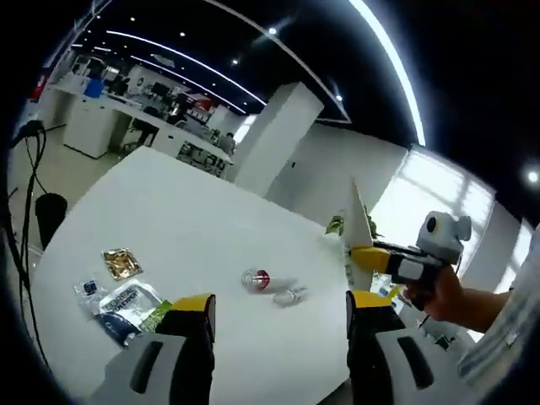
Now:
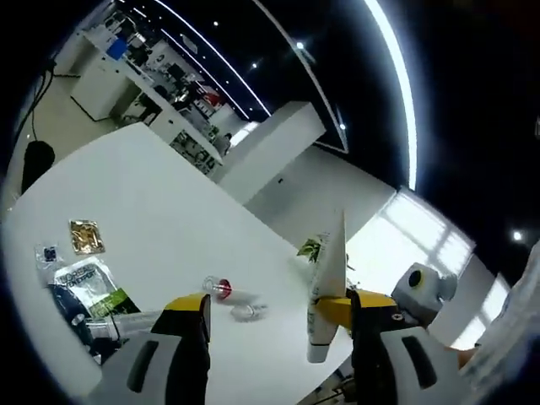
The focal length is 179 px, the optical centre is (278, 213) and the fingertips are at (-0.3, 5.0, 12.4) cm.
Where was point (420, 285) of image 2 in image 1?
[437, 229]
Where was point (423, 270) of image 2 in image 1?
[438, 216]
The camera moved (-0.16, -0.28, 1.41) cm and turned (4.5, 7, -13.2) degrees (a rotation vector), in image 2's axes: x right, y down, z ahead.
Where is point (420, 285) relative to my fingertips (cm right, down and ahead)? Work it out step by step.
Match in image 1: (437, 229)
Lens distortion: too large to triangulate
Depth ≈ 15.2 cm
Right of the camera ≈ 17.2 cm
Down from the camera ≈ 8.7 cm
From the fingertips = (right, down, depth) − fingertips = (17.2, 8.7, 15.2) − (-0.3, 5.0, 12.4) = (17.5, 3.7, 2.8) cm
Would the fingertips close on that exact spot? no
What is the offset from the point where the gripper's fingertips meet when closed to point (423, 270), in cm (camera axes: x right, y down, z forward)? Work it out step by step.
Match in image 1: (438, 216)
Lens distortion: too large to triangulate
Depth ≈ 16.1 cm
Right of the camera ≈ 18.3 cm
Down from the camera ≈ 7.2 cm
From the fingertips = (right, down, depth) − fingertips = (18.3, 7.2, 16.1) − (-0.3, 5.0, 12.4) = (18.6, 2.2, 3.7) cm
Would the fingertips close on that exact spot? no
